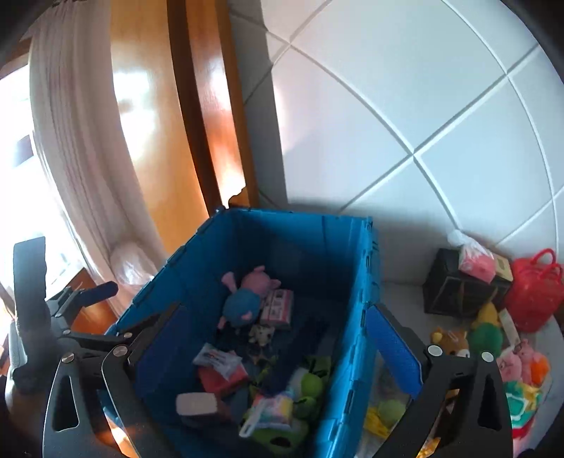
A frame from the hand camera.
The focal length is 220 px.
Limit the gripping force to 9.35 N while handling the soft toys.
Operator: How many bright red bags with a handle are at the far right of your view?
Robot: There is one red bag.
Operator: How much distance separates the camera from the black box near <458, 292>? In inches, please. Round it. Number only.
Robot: 17
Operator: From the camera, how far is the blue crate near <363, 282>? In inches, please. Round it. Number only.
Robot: 13
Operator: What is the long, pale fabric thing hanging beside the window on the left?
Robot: Curtain
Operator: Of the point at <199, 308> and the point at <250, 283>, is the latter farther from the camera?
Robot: yes
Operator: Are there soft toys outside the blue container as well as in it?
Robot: Yes, there are.
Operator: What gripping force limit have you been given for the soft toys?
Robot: The gripping force limit is 9.35 N.
